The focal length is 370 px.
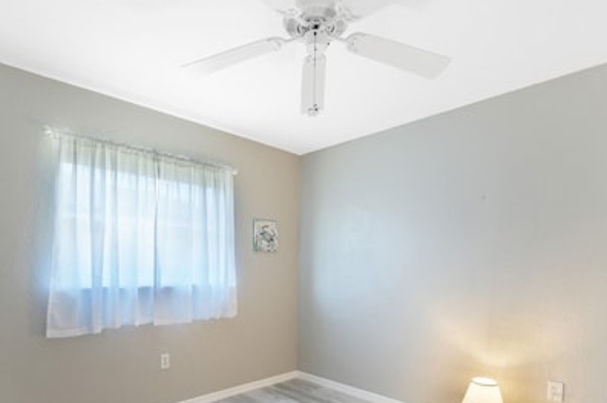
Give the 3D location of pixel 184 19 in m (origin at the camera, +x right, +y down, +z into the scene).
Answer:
(-0.59, -0.88, 1.93)

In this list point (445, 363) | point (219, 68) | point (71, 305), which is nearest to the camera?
point (219, 68)

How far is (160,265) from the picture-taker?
9.08 feet

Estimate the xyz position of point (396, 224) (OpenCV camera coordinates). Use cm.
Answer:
(79, 22, 320)

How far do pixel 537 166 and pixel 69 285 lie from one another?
10.4ft

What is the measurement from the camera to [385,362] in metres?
3.08

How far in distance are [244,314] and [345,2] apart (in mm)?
2690

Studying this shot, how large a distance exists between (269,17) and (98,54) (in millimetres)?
1069

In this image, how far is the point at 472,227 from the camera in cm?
275

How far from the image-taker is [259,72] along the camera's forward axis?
7.94ft

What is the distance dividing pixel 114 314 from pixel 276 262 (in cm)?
166

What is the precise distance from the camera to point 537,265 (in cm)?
242

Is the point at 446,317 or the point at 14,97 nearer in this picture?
the point at 14,97

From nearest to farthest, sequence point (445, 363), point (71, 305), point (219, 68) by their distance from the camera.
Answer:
point (219, 68), point (71, 305), point (445, 363)

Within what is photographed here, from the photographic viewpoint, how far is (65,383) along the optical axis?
7.38ft

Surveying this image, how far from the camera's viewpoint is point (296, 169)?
4069 millimetres

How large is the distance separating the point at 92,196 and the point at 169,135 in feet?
2.67

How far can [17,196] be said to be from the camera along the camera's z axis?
2.25 m

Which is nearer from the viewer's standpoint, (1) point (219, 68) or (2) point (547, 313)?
(1) point (219, 68)

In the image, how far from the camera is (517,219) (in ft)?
8.37

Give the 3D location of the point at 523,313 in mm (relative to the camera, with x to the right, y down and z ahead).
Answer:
(1464, 763, 2426)

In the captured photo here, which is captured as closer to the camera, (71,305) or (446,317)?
(71,305)

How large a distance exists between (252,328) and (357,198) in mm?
1601
